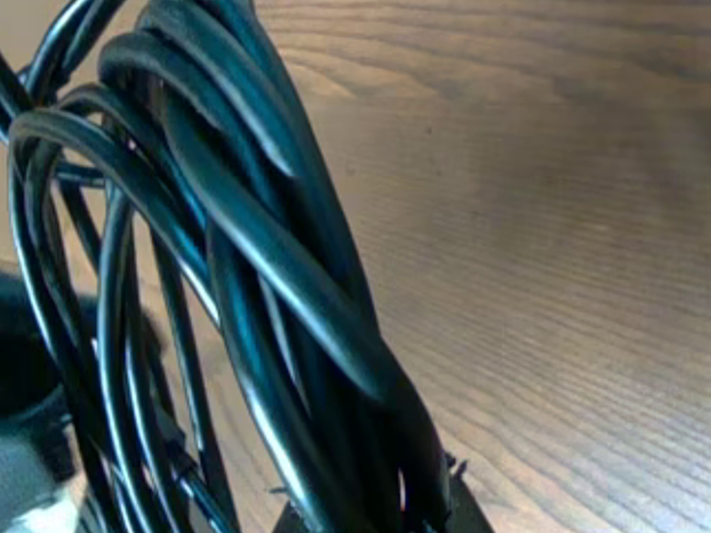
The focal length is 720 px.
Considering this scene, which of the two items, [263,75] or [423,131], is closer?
[263,75]

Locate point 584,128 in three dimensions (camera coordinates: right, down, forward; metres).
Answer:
(0.102, -0.061, 0.320)

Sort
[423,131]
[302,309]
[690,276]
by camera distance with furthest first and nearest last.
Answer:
[423,131]
[690,276]
[302,309]

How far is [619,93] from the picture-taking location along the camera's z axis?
0.308 m

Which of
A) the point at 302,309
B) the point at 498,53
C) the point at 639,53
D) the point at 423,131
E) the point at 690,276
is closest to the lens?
the point at 302,309

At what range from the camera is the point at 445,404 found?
14.05 inches

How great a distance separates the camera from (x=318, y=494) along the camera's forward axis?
7.6 cm

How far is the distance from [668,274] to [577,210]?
5.3cm

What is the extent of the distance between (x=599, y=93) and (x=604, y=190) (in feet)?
0.148

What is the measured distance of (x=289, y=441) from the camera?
0.078 m

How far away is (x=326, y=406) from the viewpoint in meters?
0.080

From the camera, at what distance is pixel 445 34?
0.408 meters

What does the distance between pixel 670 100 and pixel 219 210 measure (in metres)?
0.259

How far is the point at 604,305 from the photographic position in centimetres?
29.6

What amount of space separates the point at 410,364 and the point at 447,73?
0.531 ft

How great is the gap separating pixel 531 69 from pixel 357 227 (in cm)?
14.3

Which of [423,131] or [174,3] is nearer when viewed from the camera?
[174,3]

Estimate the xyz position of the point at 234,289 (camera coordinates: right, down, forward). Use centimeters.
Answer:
(-1.4, 0.3, 8.2)

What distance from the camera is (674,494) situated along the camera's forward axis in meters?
0.258

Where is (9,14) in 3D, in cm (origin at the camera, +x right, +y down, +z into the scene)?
(-41.5, -30.3, 86.1)

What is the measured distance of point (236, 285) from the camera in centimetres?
8.2

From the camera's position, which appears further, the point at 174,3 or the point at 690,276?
the point at 690,276
